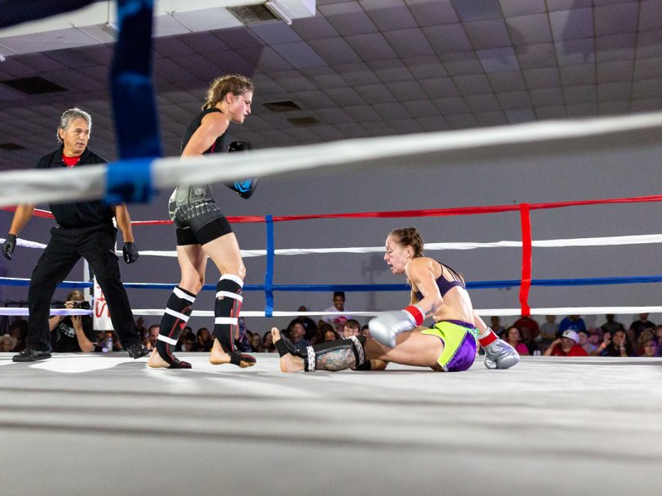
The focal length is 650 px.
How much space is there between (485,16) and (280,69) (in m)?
2.08

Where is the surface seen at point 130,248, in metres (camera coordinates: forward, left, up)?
(2.85, 0.88, 0.00)

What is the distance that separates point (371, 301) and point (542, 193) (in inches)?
97.1

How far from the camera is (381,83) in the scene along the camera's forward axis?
6733 mm

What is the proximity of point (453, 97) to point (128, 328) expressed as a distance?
17.4 feet

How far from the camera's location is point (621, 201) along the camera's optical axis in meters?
3.13

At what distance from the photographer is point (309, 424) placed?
1.09 metres

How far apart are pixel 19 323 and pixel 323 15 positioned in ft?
15.2

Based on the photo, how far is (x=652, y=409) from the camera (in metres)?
1.24

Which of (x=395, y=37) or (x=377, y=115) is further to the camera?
(x=377, y=115)

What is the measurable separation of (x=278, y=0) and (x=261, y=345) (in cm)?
399

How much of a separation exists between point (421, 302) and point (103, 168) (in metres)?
1.48

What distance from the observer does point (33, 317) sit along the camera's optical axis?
106 inches

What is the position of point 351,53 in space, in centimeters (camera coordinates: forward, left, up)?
(604, -19, 181)

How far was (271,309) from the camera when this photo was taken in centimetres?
348

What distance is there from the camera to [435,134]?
2.11 feet

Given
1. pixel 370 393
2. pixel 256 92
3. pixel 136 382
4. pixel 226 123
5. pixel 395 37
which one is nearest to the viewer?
pixel 370 393

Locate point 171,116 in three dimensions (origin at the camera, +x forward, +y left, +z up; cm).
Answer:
(773, 190, 158)

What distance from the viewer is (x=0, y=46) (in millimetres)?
5634

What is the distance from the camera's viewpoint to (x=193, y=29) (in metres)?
5.45

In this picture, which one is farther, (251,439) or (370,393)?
(370,393)

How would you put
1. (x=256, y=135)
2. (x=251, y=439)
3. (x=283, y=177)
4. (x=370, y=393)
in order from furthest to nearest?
(x=256, y=135) > (x=370, y=393) > (x=251, y=439) > (x=283, y=177)

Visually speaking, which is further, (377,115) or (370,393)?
(377,115)
